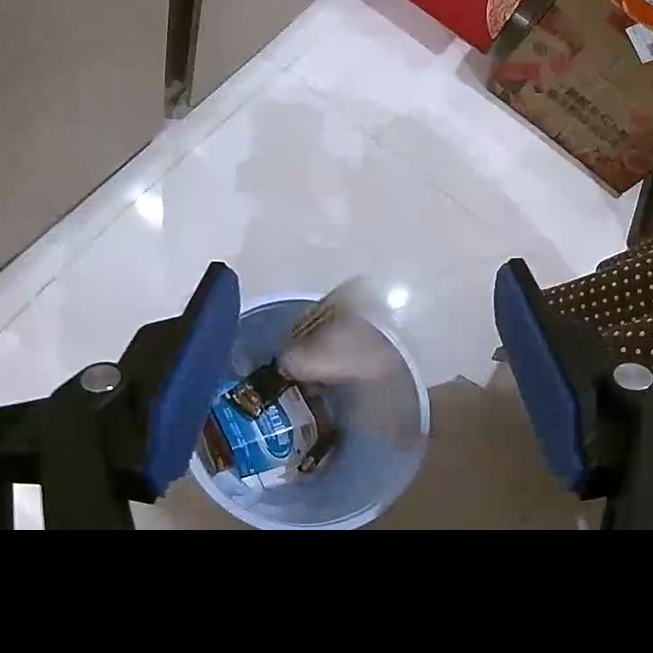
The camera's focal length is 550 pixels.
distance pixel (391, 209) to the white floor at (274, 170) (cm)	20.9
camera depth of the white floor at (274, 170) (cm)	89.7
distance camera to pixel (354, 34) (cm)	104.6
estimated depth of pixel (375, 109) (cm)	99.2
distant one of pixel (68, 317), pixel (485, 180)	pixel (485, 180)
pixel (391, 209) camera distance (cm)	92.9
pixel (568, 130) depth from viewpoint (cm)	104.0
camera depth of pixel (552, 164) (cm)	106.6
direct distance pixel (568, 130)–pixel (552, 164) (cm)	7.9
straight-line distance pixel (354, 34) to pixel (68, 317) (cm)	76.5
